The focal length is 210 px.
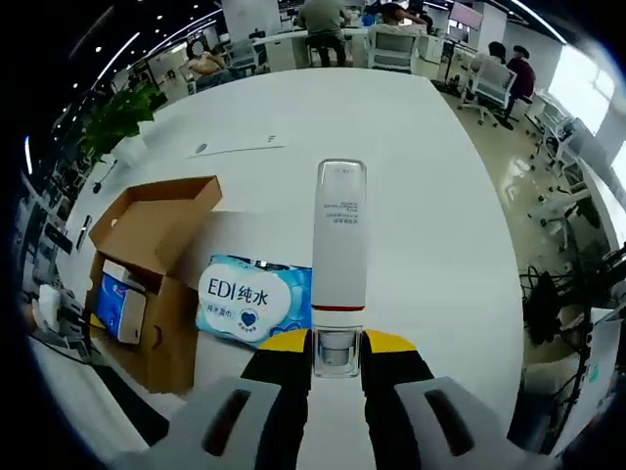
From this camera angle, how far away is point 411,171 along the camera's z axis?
13.41 inches

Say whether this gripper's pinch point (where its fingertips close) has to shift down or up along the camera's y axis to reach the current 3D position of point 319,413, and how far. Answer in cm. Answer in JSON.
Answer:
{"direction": "down", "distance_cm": 15.3}

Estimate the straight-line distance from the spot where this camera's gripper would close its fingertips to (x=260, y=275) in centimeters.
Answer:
10.7

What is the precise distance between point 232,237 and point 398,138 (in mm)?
379

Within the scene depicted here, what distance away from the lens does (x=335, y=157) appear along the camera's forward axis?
1.196ft

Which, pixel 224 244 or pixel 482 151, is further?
pixel 482 151

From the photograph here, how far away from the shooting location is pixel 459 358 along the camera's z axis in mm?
198

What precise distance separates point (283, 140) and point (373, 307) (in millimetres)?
370

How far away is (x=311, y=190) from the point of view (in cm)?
32.9

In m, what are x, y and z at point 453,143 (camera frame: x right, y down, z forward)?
(0.297, -0.227, 0.386)

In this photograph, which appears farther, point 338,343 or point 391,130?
point 391,130

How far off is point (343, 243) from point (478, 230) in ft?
1.01

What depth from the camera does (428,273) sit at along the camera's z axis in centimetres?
25.6

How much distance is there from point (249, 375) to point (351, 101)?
609 millimetres

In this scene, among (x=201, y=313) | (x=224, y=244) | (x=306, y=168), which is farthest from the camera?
(x=306, y=168)

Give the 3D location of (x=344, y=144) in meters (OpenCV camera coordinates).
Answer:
(0.033, -0.190, 0.382)

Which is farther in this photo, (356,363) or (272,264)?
(272,264)

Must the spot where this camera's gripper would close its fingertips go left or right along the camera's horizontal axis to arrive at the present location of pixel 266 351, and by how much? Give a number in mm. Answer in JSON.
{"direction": "left", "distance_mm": 39}

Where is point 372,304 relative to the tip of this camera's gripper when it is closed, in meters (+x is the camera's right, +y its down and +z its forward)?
(0.043, 0.025, 0.116)

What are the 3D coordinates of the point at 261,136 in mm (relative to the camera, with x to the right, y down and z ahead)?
(-153, -237, 418)

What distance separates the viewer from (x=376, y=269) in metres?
0.26

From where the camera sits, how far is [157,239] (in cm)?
22.9

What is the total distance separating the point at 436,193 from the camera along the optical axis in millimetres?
316

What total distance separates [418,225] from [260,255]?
0.769 feet

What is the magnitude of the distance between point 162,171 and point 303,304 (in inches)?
21.43

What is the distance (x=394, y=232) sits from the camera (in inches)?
11.29

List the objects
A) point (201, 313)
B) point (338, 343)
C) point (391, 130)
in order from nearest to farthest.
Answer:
point (338, 343), point (201, 313), point (391, 130)
